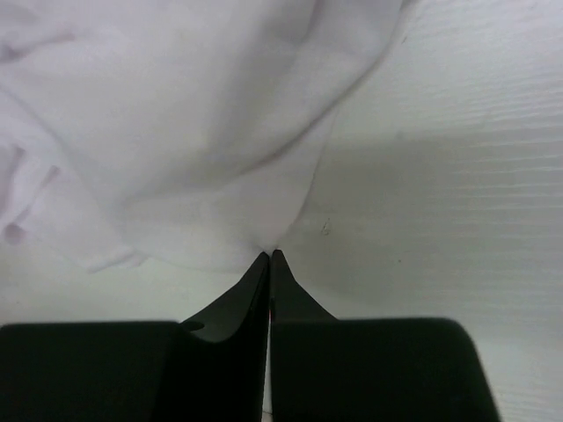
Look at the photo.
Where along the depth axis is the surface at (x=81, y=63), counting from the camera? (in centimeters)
17.0 centimeters.
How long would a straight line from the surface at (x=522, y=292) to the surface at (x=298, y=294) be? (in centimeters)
9.7 centimeters.
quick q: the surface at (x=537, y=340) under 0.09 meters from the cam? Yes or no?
No.
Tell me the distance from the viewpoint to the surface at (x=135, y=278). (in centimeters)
22.3 centimeters.
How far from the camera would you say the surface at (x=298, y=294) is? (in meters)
0.096 meters.
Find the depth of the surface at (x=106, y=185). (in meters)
0.193 meters.
